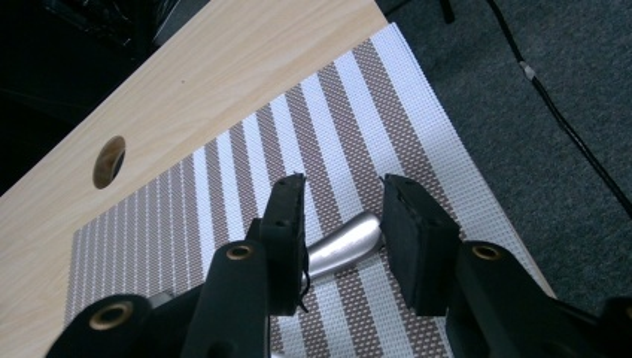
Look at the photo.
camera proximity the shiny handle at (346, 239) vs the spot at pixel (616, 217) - the shiny handle at (346, 239)
